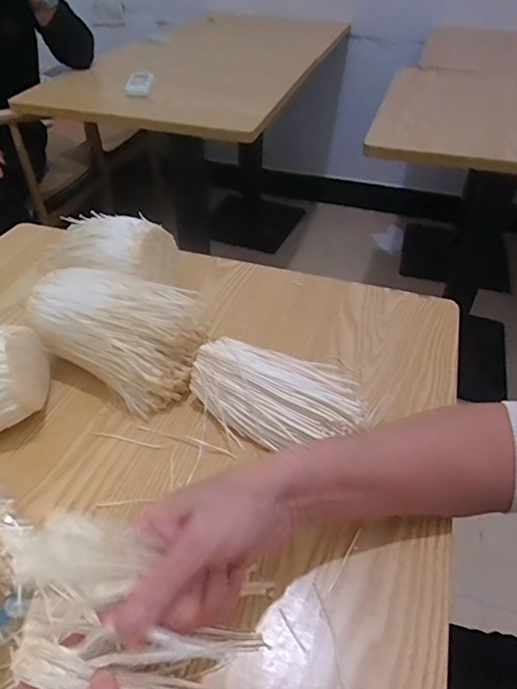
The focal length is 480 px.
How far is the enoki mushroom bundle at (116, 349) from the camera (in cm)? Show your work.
Opposite edges: (30, 325), (201, 325)
Physical span ≈ 16.1 cm
Span in pixels = 201 - 30 = 171 px
Depth = focal length * physical span / span in pixels = 480 * 16.1 / 171 = 45.2 cm
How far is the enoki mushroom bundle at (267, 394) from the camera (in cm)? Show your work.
Opposite edges: (191, 375), (364, 421)
Physical span ≈ 15.6 cm
Span in pixels = sqrt((364 - 191)^2 + (421 - 375)^2) = 179 px
Depth = focal length * physical span / span in pixels = 480 * 15.6 / 179 = 41.8 cm
